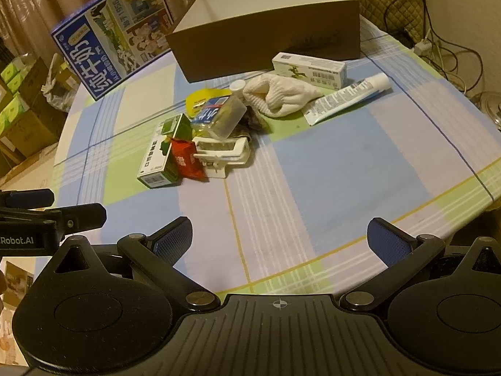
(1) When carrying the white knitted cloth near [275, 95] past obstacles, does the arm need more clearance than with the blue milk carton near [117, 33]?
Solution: No
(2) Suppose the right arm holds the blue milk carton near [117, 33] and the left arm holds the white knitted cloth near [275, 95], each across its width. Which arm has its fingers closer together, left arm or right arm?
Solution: Left arm
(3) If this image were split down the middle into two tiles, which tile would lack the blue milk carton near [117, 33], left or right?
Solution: Right
